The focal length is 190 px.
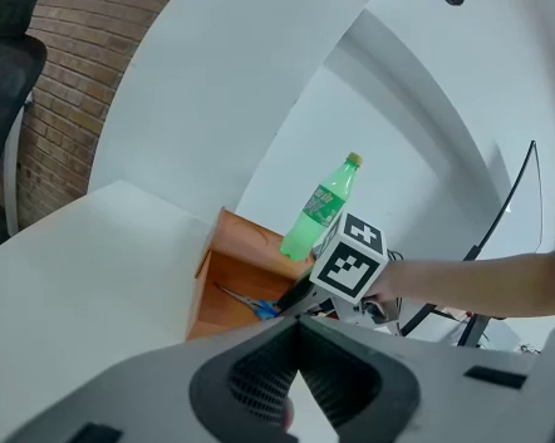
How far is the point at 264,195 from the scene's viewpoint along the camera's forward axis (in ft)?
2.13

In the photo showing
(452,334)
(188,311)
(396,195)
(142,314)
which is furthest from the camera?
(452,334)

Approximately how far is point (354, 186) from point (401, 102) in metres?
0.37

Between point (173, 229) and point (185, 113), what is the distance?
0.26 metres

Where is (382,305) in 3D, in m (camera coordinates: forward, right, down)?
(0.226, 0.144, 0.118)

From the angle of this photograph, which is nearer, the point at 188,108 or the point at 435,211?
the point at 188,108

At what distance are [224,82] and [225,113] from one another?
7.1 centimetres

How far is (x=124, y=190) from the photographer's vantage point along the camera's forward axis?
14.59 inches

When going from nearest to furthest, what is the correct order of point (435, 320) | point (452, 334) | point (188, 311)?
point (188, 311) < point (435, 320) < point (452, 334)

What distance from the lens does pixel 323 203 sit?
13.09 inches

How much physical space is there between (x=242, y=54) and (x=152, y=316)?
0.51 metres

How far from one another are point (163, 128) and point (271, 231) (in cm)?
34.9

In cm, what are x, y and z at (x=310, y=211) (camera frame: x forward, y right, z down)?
(34.5, 6.2, -1.9)

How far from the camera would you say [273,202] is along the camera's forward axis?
26.13 inches

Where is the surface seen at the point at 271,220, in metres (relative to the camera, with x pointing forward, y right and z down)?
(0.689, -0.021, -0.005)

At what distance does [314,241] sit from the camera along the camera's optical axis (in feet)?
1.21

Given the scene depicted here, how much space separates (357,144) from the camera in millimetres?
610

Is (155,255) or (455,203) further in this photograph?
(455,203)

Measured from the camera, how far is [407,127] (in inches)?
23.29

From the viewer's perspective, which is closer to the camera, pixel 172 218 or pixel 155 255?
pixel 155 255

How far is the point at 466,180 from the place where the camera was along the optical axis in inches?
27.80

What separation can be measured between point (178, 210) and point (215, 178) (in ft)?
0.38

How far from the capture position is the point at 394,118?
576mm
